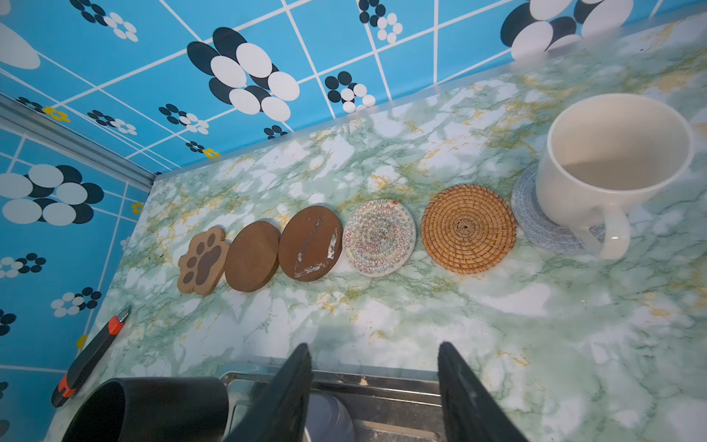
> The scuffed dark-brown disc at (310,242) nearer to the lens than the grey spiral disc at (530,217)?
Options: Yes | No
No
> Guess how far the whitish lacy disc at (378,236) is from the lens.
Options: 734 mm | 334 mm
334 mm
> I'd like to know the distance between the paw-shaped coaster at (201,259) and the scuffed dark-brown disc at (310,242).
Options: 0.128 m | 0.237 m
0.237 m
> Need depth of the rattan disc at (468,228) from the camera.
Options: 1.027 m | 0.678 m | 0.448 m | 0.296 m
0.296 m
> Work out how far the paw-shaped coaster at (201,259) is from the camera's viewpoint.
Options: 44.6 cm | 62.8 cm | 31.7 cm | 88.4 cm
44.6 cm
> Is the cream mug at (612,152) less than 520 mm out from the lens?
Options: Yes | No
Yes
